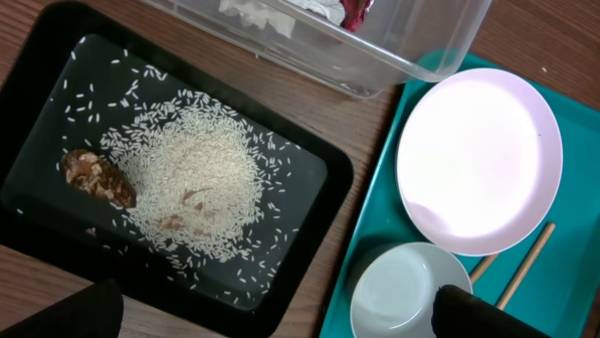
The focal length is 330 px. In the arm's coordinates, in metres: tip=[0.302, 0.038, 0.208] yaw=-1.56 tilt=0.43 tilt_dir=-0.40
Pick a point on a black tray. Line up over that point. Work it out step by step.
Black tray: at (9, 179)
Where the gripper would land: (237, 204)
Gap right in the picture: about -0.189 m
Gap up in the picture: about 0.022 m
Picture right, in the arm's axes = (cos(yaw), sin(yaw)) = (cos(-1.56), sin(-1.56)) = (0.011, -1.000)
Picture up, in the arm's axes = (-sin(yaw), cos(yaw)) = (1.000, 0.011)
Move = gap right * picture right + gap up * picture up = -0.189 * (0.011, -1.000) + 0.022 * (1.000, 0.011) = (0.020, 0.189) m
New position = tip + move = (0.302, 0.038) + (0.020, 0.189) = (0.322, 0.227) m
Length of the move = sqrt(0.020^2 + 0.189^2) = 0.190 m
Lined up before the move (within 0.02 m)? 0.190 >= 0.02, so no
